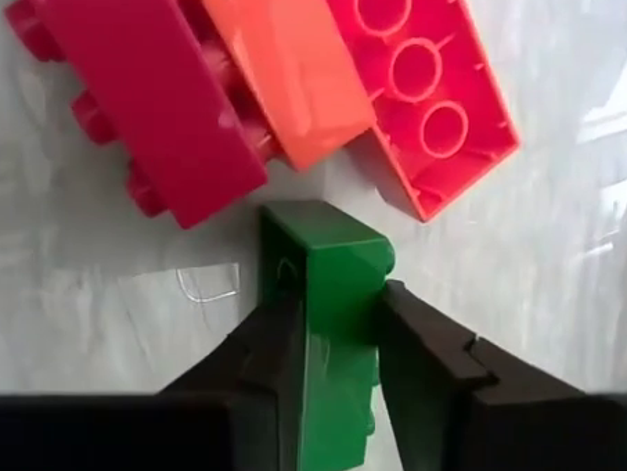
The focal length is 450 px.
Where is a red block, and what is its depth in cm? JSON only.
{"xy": [128, 28], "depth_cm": 7.1}
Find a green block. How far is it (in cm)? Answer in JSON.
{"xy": [328, 256], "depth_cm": 9.4}
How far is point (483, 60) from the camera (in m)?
0.10
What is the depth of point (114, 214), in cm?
11.1
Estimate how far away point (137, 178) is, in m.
0.08
